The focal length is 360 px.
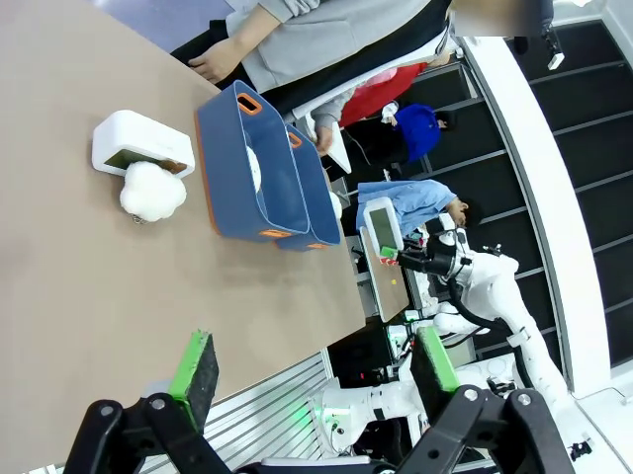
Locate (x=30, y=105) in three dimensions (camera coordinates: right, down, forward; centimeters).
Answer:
(-31.5, -15.1, 28.3)

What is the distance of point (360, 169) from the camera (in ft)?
11.557

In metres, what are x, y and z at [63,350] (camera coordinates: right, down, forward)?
(-0.240, 0.103, 0.271)

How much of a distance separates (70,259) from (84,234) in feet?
0.117

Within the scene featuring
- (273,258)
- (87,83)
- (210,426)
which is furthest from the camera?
(273,258)

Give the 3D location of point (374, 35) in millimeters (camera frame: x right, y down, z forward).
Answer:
(142, -507, 768)

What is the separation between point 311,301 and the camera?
0.837 meters

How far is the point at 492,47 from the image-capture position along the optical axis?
9.407 ft

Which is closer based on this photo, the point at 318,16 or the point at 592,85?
the point at 318,16

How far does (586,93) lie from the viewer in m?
2.524

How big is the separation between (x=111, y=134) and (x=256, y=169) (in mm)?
354

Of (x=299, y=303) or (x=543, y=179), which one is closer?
(x=299, y=303)

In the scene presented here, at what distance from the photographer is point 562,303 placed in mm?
2603

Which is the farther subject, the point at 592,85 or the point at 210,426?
the point at 592,85

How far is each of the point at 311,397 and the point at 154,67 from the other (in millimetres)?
929

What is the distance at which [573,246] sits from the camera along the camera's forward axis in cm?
259.2

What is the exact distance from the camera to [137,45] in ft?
1.575

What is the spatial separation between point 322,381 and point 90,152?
37.99 inches

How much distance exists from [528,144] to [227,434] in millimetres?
3237

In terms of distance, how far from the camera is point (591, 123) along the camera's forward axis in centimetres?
251.6

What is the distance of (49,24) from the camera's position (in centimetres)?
30.7

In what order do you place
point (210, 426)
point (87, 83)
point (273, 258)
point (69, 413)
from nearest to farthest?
point (69, 413), point (87, 83), point (210, 426), point (273, 258)

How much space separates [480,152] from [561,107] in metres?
0.967
